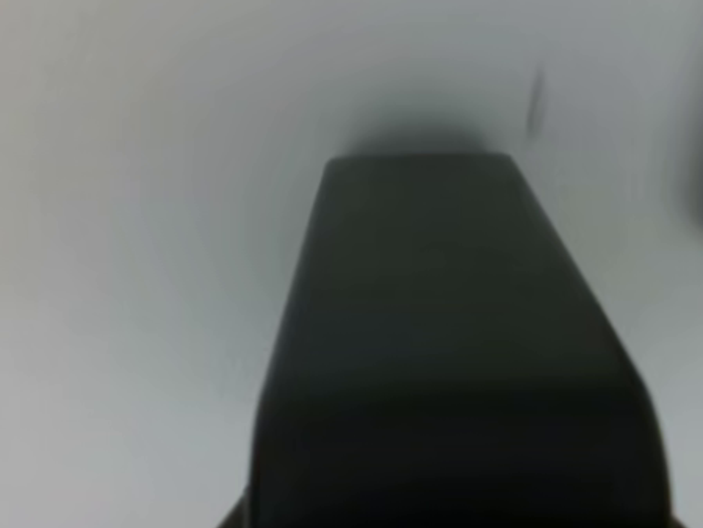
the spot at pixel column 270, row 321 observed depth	0.19 m.
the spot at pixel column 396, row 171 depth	0.16 m.
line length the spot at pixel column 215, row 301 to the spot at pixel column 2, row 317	0.04 m.
